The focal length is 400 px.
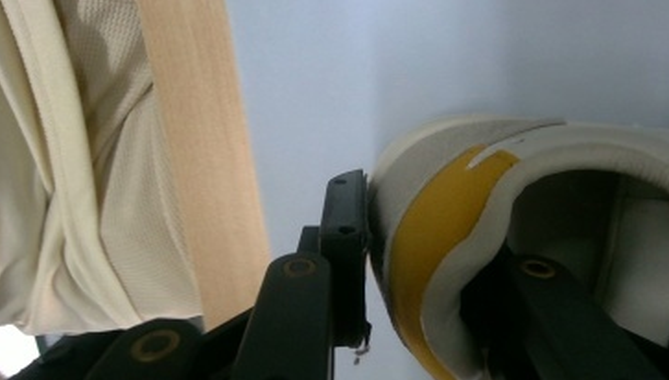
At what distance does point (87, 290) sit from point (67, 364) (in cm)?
21.4

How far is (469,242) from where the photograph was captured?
0.249 ft

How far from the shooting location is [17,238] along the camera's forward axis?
0.230 metres

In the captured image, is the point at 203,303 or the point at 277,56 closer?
the point at 277,56

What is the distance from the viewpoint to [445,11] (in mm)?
119

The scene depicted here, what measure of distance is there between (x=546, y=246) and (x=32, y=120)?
9.41 inches

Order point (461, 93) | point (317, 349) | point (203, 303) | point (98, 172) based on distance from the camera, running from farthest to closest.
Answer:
1. point (98, 172)
2. point (203, 303)
3. point (461, 93)
4. point (317, 349)

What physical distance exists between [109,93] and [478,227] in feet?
0.698

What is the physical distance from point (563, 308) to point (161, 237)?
0.680 ft

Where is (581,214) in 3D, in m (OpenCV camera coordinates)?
(0.065, 0.007, 0.103)

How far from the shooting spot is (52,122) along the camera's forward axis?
20.8cm

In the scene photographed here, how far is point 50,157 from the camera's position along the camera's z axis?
0.216 meters

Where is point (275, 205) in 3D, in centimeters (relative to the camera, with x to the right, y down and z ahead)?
(-2.1, 0.6, 14.4)

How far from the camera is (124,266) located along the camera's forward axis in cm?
23.3

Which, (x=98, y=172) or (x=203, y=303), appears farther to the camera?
(x=98, y=172)

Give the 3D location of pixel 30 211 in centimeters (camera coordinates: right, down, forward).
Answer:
(-16.6, 1.2, 22.7)

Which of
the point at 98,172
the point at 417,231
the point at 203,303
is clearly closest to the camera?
the point at 417,231

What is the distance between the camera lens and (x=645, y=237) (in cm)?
9.0

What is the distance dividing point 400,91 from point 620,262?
2.86 inches

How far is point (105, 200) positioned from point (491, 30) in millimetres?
205

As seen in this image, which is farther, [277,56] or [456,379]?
[277,56]

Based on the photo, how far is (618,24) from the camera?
0.112 m

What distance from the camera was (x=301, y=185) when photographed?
0.141 metres
